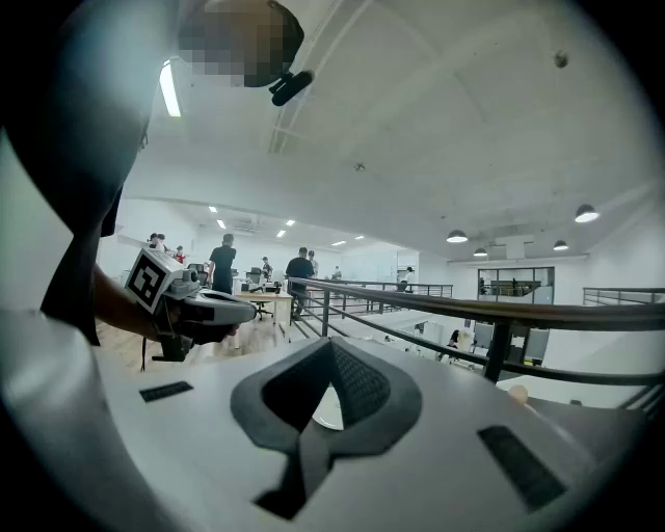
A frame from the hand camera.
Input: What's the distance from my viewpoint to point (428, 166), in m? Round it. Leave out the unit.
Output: 2.6
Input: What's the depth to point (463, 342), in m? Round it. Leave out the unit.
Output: 5.1
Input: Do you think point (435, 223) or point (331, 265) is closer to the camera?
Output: point (435, 223)
